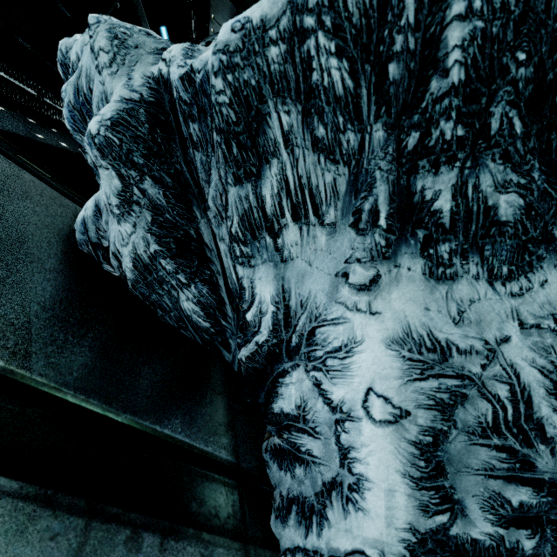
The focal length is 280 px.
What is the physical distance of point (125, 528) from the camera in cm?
57

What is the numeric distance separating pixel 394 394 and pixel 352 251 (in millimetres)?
417

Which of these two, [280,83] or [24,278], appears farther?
[24,278]

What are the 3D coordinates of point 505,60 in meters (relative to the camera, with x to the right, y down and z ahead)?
(0.42, -0.40, 0.51)

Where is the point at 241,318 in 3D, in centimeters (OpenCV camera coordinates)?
(-17, 18, 128)

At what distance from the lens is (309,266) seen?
0.96m

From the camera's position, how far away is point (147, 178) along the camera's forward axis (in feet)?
3.68

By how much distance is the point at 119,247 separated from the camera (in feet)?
3.99

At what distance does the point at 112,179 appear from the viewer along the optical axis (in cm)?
109

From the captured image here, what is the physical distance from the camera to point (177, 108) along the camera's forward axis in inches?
40.4

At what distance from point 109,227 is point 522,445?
5.50ft

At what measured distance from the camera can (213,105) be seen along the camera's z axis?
815 millimetres

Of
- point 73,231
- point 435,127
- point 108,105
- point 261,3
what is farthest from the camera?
point 73,231

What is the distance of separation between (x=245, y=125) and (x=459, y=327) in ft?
2.77

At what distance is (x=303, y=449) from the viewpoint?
948 mm

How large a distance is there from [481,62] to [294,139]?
17.2 inches

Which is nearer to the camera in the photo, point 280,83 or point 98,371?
point 280,83

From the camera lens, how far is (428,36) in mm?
536

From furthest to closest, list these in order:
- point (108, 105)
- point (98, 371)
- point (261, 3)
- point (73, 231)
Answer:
point (73, 231), point (108, 105), point (98, 371), point (261, 3)

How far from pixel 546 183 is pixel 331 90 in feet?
1.75

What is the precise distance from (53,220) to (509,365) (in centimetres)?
206

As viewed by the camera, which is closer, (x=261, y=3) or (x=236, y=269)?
(x=261, y=3)

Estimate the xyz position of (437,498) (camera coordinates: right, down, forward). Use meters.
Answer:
(0.40, 0.55, 0.70)
